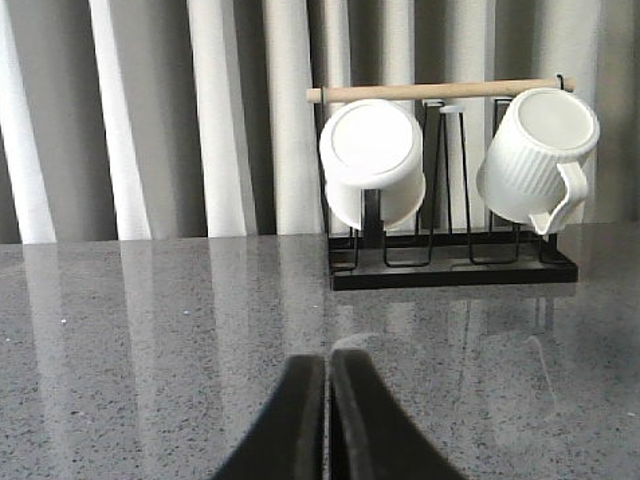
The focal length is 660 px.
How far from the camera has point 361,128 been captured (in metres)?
0.55

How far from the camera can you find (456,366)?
0.45 meters

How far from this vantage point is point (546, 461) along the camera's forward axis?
343 mm

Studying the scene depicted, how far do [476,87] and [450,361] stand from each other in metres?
0.28

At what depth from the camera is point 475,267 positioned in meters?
0.63

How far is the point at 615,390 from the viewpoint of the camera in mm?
408

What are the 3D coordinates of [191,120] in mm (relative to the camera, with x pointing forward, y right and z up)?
(796, -155, 145)

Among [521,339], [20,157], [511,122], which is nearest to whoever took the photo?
[521,339]

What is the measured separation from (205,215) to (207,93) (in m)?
0.16

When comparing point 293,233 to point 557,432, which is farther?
point 293,233

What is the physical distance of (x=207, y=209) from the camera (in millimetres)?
793

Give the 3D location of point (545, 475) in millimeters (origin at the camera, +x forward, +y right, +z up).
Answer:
(333, 114, -119)

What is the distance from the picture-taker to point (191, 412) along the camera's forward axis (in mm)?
406

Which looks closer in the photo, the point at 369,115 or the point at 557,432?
the point at 557,432

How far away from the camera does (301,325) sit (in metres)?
0.53

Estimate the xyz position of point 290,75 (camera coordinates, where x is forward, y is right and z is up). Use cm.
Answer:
(73.3, -3.3, 18.3)

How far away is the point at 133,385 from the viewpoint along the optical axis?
0.44 metres

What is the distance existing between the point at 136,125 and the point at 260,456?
2.350 feet

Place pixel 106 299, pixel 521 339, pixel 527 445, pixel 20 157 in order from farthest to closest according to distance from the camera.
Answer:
1. pixel 20 157
2. pixel 106 299
3. pixel 521 339
4. pixel 527 445

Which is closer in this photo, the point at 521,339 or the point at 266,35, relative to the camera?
the point at 521,339

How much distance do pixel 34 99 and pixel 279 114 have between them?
274 millimetres

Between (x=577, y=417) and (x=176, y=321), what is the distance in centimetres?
31.6

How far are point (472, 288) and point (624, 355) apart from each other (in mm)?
156
